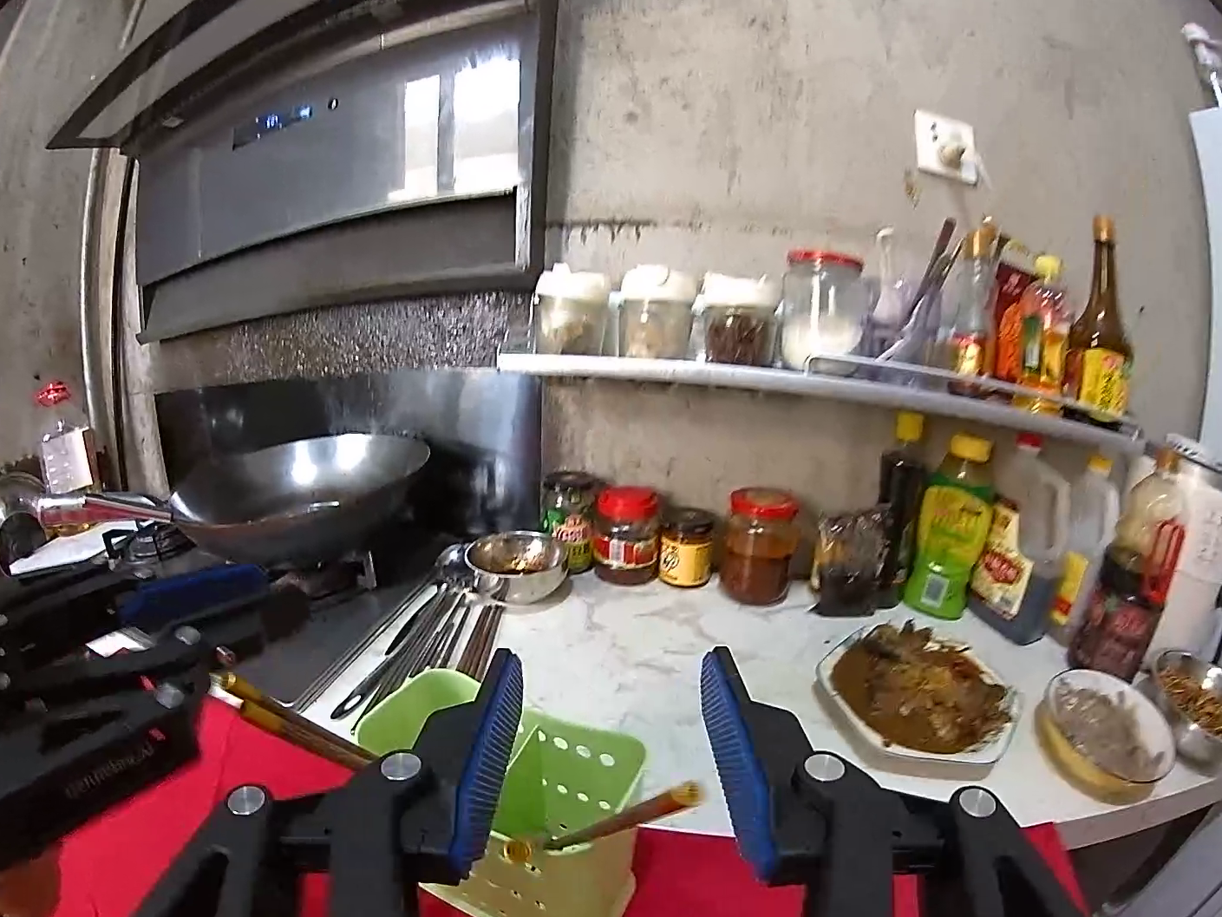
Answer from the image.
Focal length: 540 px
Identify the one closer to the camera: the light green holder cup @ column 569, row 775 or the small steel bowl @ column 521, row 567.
Looks like the light green holder cup.
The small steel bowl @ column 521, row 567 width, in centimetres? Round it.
That'd be about 11cm.
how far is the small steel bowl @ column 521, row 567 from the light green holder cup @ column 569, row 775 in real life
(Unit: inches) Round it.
That's roughly 15in.
